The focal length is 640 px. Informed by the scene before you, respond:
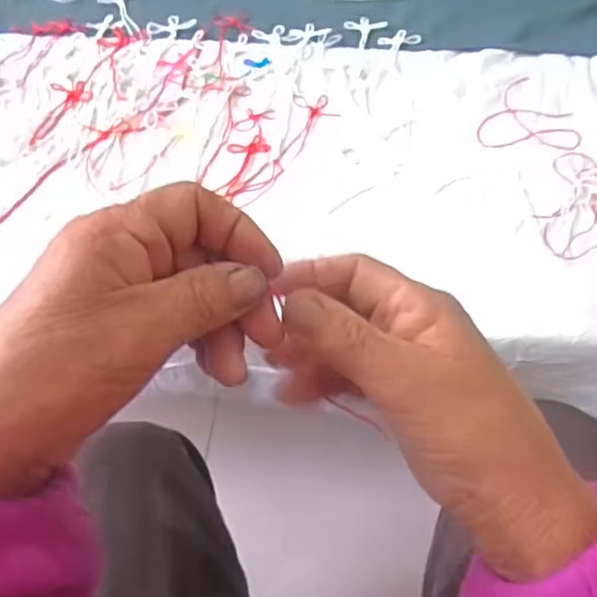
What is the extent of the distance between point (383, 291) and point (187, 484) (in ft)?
1.027

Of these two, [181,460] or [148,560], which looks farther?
[181,460]

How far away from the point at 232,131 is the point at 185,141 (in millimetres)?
53

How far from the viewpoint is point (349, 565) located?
909 mm

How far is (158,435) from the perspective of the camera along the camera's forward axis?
1.697 feet

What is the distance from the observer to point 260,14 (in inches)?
33.43

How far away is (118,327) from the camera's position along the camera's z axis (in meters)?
0.202

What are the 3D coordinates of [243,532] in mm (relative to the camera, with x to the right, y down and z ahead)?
(-78, 335, 927)

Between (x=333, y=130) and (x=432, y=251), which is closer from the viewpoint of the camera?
(x=432, y=251)

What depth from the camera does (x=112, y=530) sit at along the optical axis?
17.59 inches

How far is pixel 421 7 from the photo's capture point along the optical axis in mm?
850

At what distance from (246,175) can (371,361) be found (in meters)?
0.464

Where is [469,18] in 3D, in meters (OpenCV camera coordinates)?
(0.226, -0.368, 0.831)

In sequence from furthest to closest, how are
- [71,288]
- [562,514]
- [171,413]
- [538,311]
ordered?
[171,413] → [538,311] → [562,514] → [71,288]

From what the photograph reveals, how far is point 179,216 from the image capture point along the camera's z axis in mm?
230

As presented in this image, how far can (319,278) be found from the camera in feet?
0.899

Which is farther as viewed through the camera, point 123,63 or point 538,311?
point 123,63

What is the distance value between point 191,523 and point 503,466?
0.318m

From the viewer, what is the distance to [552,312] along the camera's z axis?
56.5 cm

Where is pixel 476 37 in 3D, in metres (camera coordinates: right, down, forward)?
(0.228, -0.334, 0.808)

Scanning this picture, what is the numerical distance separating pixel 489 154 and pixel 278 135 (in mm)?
232

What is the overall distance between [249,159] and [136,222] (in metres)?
0.481

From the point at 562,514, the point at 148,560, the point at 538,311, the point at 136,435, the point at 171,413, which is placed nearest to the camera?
the point at 562,514
